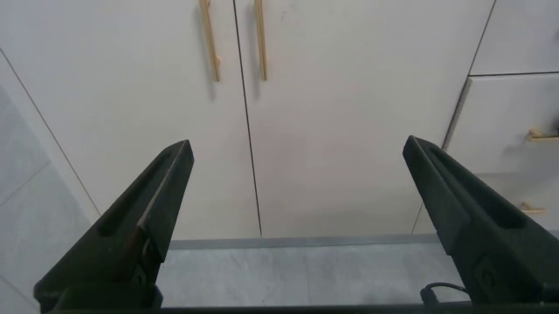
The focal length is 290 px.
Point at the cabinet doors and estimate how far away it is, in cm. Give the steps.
Pixel: (350, 113)
Endpoints: (249, 118), (450, 118)
Apparent span = 450 - 249 = 201 px
Real span ≈ 38.9 cm
Depth = focal length * real span / apparent span = 290 * 38.9 / 201 = 56.1 cm
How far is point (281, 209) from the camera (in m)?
0.695
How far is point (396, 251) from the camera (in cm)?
81.5
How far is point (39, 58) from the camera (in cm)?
47.0
